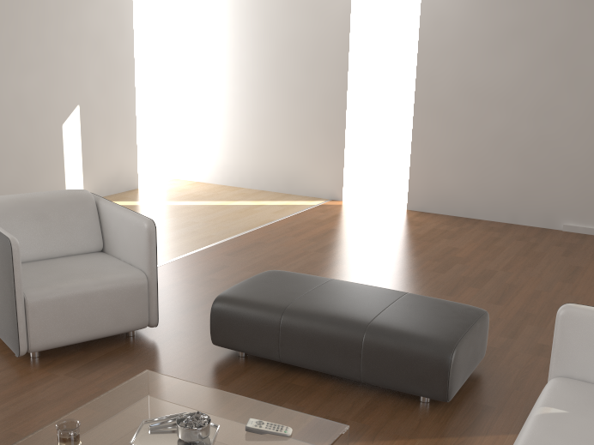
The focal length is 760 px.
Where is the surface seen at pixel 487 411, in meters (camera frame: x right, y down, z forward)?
(0.87, 0.86, 3.41)

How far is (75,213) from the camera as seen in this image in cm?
438

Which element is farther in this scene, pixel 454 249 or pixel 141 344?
pixel 454 249

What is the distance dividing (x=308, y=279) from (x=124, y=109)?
4434 mm

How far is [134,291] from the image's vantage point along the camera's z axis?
401 cm

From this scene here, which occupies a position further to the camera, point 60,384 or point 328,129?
point 328,129

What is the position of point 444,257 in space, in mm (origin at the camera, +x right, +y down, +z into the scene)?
(1143, 274, 5896)

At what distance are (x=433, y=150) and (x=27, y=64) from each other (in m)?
3.77

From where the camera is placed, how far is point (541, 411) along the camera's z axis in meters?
2.61

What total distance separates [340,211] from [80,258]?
352cm

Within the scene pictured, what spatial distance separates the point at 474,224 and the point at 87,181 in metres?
3.76

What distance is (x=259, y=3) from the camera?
790 cm

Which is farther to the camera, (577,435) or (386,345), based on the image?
(386,345)

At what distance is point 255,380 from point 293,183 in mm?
4607

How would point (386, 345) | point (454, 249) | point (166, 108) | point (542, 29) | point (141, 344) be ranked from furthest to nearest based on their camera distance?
1. point (166, 108)
2. point (542, 29)
3. point (454, 249)
4. point (141, 344)
5. point (386, 345)

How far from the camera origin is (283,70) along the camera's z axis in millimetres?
7924

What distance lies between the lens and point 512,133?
6937 mm

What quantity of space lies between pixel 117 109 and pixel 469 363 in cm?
530

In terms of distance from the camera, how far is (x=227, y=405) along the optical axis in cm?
277

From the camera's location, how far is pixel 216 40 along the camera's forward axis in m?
8.24

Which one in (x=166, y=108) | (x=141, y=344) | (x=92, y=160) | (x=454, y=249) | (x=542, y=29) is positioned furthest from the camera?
(x=166, y=108)

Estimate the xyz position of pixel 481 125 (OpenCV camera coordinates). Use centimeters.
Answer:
(171, -89, 706)

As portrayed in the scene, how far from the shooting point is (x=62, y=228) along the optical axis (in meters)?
4.33
